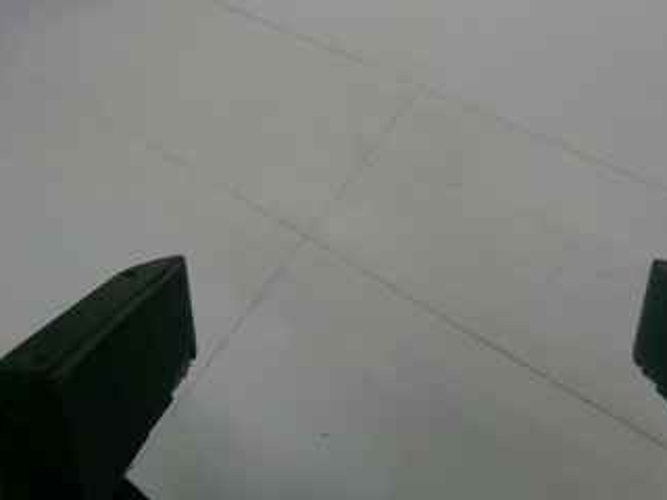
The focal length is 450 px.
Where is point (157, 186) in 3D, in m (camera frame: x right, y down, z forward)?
(-0.081, -0.029, 0.216)

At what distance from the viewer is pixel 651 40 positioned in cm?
20.3

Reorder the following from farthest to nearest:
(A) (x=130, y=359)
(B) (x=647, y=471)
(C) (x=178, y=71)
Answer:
(C) (x=178, y=71)
(B) (x=647, y=471)
(A) (x=130, y=359)

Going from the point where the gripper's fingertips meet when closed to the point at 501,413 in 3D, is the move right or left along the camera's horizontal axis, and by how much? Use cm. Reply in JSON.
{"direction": "right", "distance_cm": 4.0}

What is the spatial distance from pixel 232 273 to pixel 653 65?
213 millimetres

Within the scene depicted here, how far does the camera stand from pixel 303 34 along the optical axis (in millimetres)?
242

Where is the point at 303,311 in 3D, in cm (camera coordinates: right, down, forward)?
(-1.1, 2.4, 18.0)

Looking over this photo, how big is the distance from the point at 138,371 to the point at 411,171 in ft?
0.487

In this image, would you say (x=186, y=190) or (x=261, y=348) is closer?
(x=261, y=348)

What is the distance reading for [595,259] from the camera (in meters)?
0.167

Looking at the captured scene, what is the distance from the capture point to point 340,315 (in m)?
0.177

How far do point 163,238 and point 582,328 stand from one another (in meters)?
0.174

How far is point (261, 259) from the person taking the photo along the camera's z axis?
0.192 metres

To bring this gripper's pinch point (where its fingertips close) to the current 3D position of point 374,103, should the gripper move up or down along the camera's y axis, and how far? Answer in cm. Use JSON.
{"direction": "up", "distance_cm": 7.7}

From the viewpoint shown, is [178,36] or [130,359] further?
[178,36]

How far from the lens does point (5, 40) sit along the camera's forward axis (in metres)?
0.276

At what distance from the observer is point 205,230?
202 millimetres

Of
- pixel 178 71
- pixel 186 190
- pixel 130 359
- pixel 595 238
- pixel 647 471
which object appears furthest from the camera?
pixel 178 71

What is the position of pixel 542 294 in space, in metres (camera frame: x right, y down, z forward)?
(0.079, 0.017, 0.166)

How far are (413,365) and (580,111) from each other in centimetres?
13.6

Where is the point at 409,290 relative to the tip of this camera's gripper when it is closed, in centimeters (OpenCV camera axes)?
(1.2, 0.9, 6.4)

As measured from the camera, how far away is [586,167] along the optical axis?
0.599 ft

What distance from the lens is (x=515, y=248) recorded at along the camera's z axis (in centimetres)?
17.5

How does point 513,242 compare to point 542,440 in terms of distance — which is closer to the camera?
point 542,440

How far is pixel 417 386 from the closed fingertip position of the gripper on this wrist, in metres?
0.067

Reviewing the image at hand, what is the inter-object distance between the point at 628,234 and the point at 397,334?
99 mm
